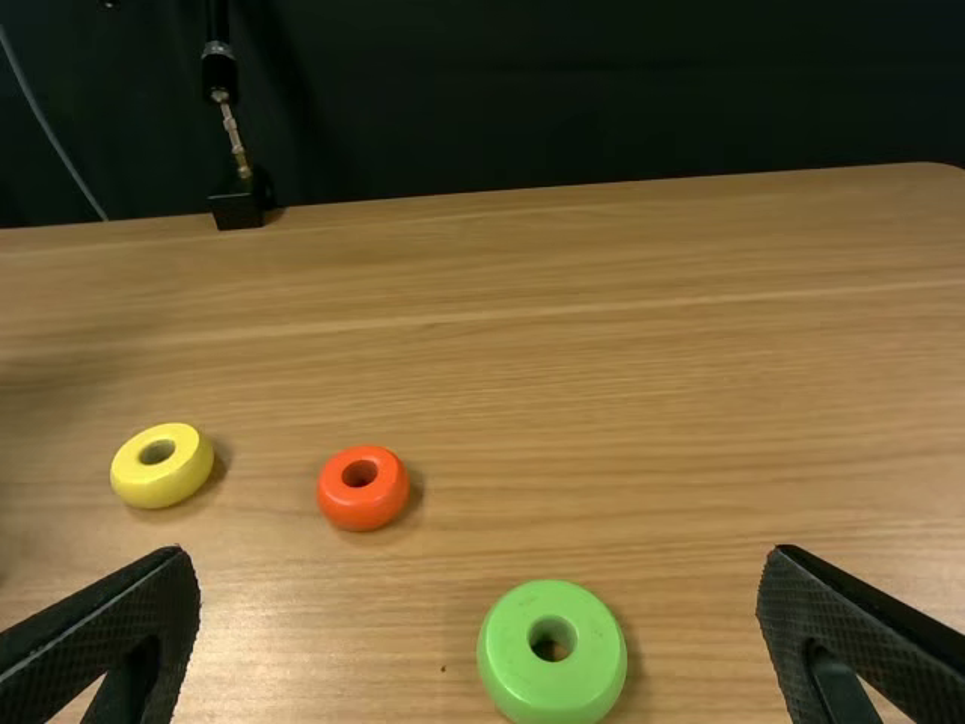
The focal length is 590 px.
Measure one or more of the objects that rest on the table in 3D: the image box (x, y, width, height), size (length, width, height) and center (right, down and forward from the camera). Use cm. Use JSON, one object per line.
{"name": "red ring", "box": [317, 446, 93, 85], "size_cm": [4.0, 3.9, 2.1], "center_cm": [-5.7, 6.4, 27.9]}

